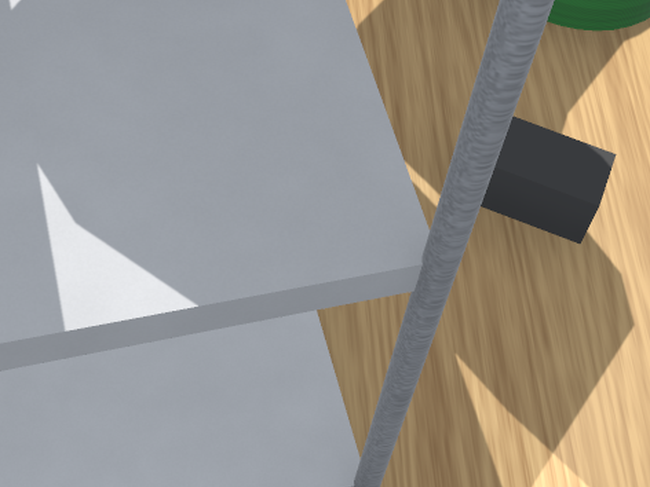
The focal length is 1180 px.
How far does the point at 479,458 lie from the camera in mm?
470

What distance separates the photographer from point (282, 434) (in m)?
0.453

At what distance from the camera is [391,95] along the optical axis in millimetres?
565

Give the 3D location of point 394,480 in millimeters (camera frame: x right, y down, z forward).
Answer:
(27, 92, 462)

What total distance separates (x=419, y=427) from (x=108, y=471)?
0.402ft

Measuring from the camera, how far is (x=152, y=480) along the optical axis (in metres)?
0.439

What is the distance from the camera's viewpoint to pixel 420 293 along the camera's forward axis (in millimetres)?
317

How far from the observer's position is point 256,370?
466 mm

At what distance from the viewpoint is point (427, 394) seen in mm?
483

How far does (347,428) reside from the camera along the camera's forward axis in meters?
0.456

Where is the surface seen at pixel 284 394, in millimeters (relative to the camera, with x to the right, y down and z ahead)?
(-16, 58, 462)

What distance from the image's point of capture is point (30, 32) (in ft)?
1.110

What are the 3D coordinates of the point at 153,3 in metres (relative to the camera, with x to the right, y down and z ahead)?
(-0.050, -0.071, 0.348)
